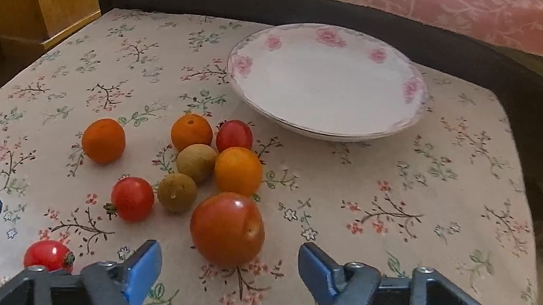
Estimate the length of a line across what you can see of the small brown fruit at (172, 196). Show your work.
Physical size ≈ 2.6 cm
Edges: (163, 206), (191, 178)
Apparent size = √((191 - 163)² + (206 - 178)²) = 40 px
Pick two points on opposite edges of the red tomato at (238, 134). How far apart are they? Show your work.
Physical size ≈ 2.6 cm
Edges: (216, 137), (251, 133)
Apparent size = √((251 - 216)² + (137 - 133)²) = 35 px
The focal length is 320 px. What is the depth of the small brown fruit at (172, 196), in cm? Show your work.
Depth = focal length × physical size / apparent size = 320 × 2.6 / 40 = 20.8 cm
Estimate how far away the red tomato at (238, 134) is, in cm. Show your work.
Depth = focal length × physical size / apparent size = 320 × 2.6 / 35 = 23.8 cm
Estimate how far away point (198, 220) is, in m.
0.17
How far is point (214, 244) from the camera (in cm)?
16.8
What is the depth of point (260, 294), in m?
0.17
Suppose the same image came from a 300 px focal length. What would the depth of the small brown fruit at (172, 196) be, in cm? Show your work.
Depth = focal length × physical size / apparent size = 300 × 2.6 / 40 = 19.5 cm
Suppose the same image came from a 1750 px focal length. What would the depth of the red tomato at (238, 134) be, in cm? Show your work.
Depth = focal length × physical size / apparent size = 1750 × 2.6 / 35 = 130.0 cm
